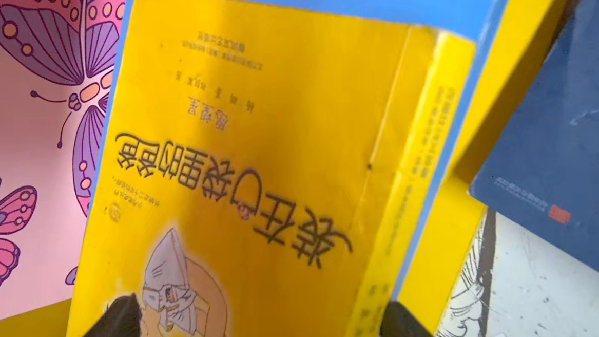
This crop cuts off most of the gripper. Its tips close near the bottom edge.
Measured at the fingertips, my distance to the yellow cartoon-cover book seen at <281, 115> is 2 in.
